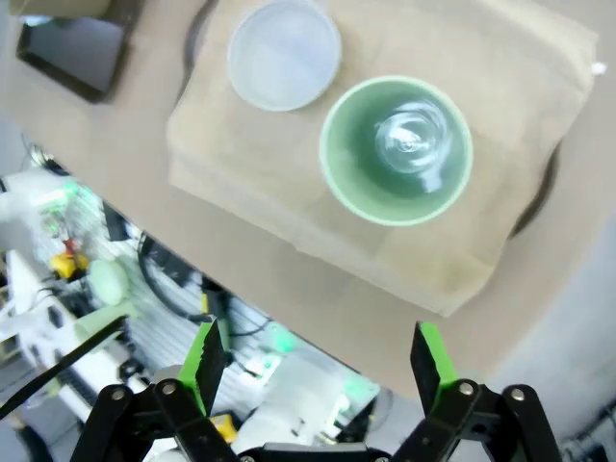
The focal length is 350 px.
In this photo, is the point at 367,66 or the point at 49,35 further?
the point at 49,35

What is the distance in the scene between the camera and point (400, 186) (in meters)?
0.33

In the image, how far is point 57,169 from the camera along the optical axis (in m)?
0.69

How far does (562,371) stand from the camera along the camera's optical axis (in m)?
0.95

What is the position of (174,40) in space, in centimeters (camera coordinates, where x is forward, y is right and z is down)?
(37.7, -17.7, -25.6)

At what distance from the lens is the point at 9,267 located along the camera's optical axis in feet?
2.99

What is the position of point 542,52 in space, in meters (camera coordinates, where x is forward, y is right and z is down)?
(0.254, 0.225, -0.182)

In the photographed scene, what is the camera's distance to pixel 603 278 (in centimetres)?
83.5

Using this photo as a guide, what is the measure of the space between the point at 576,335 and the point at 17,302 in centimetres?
196.7

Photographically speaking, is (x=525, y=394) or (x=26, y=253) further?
(x=26, y=253)

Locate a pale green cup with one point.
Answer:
(395, 148)

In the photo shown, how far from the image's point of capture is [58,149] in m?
0.51

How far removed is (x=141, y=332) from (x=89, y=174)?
464 mm

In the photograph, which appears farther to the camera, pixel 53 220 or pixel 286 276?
pixel 53 220

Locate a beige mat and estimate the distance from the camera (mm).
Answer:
(462, 261), 337 mm

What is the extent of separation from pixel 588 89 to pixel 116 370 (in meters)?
1.10

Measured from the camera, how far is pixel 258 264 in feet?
1.45

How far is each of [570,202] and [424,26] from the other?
235mm

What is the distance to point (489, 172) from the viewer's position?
0.31 m

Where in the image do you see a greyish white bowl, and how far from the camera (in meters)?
(284, 53), 0.315 meters
